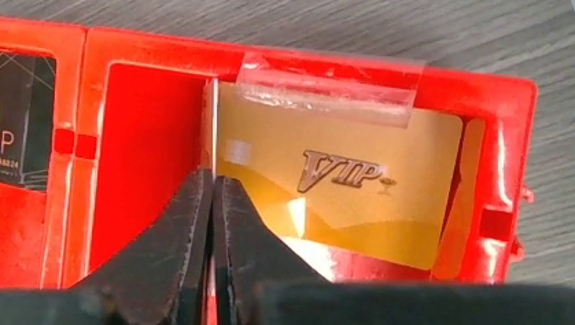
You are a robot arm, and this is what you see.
Operator: Please identify which of point [205, 69] and point [533, 26] is nearest the camera. Format: JSON
Robot: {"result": "point [205, 69]"}
Operator: Tell me how far into the scene point [526, 268] sits, measured from the camera. I need it in centimeters. Format: JSON
Robot: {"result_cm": 22.5}
Operator: Distance of point [80, 250] from the lens in centimeters? Format: JSON
Robot: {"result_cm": 17.6}
